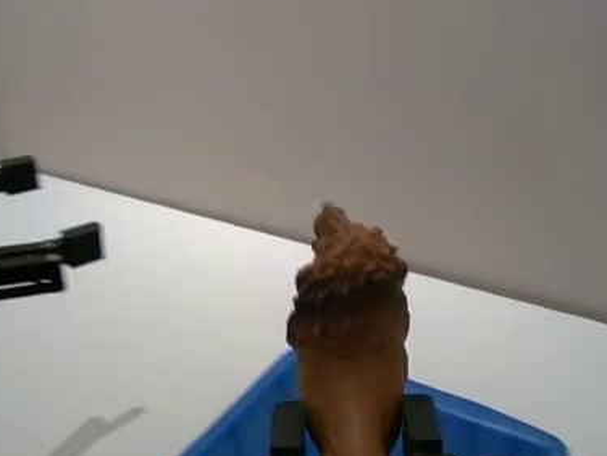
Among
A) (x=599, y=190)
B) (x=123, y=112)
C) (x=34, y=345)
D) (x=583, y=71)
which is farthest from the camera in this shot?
(x=123, y=112)

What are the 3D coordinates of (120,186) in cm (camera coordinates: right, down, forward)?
(-22.2, -5.0, 78.8)

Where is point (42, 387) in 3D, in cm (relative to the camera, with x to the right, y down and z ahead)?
(-20.5, 12.6, 50.4)

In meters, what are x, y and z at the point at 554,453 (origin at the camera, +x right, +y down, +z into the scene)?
(0.126, 0.113, 0.306)

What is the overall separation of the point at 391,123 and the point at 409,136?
0.060ft

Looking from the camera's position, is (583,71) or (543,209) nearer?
(583,71)

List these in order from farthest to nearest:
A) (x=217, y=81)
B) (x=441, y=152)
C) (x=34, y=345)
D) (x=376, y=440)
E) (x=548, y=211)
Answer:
(x=217, y=81), (x=34, y=345), (x=441, y=152), (x=548, y=211), (x=376, y=440)

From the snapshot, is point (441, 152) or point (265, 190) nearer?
point (441, 152)

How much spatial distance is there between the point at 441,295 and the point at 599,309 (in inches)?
4.96

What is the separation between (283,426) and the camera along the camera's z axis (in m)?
0.159

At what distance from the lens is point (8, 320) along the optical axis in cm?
58.3

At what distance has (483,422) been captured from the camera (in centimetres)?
32.9

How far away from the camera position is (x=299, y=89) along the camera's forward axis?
22.15 inches

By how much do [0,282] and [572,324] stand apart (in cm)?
40.2

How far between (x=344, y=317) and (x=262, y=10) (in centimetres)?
43.8

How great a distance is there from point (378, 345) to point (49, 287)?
18.4cm

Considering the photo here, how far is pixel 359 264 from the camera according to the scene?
0.533 ft

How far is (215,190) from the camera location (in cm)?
68.8

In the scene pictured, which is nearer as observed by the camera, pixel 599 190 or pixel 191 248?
pixel 599 190

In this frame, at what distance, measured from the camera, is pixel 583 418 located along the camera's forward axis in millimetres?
409

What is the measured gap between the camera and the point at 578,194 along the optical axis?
45.7 centimetres

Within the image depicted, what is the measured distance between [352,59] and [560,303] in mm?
260

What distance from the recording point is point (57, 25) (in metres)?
0.715
